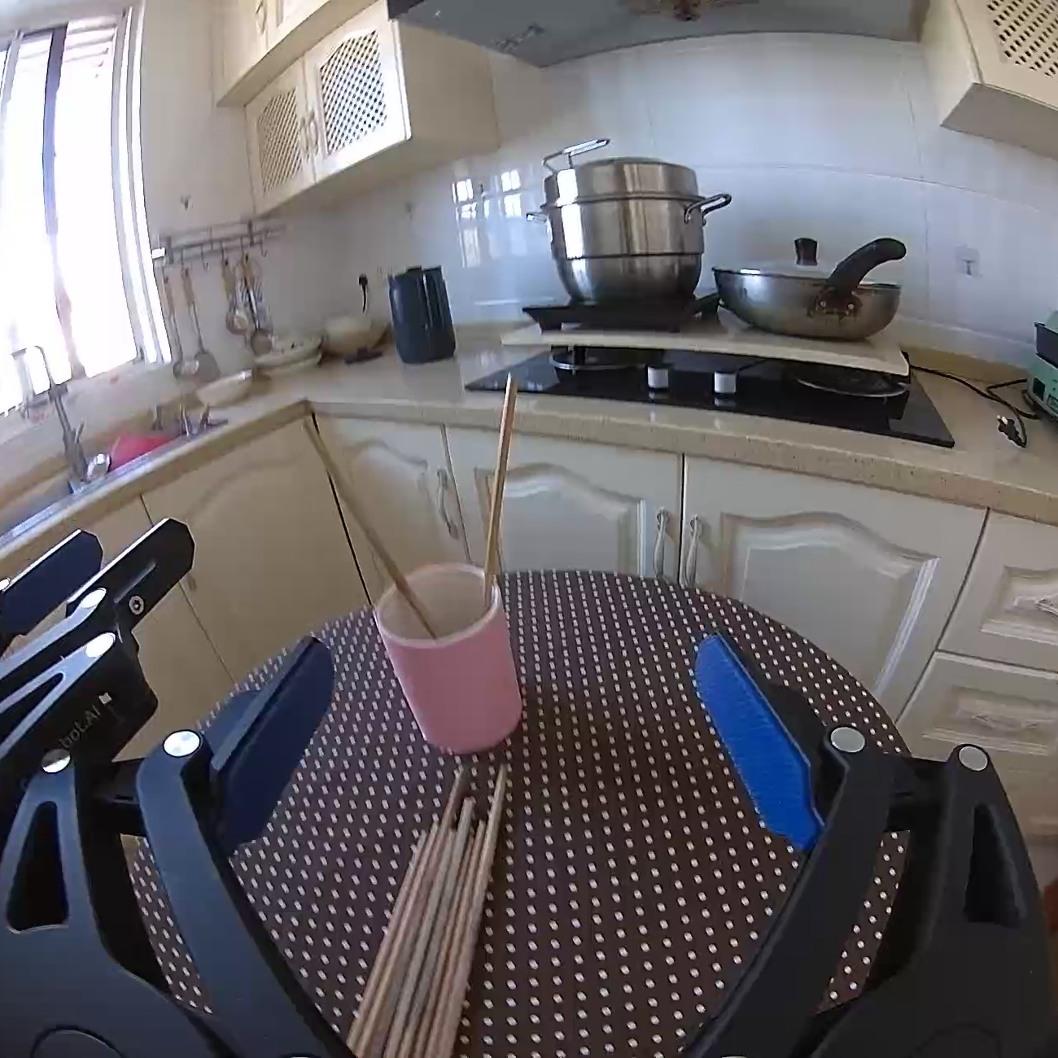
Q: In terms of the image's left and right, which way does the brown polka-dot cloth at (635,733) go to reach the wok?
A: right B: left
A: A
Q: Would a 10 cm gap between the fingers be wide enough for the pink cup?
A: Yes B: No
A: A
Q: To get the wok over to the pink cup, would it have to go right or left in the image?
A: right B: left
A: B
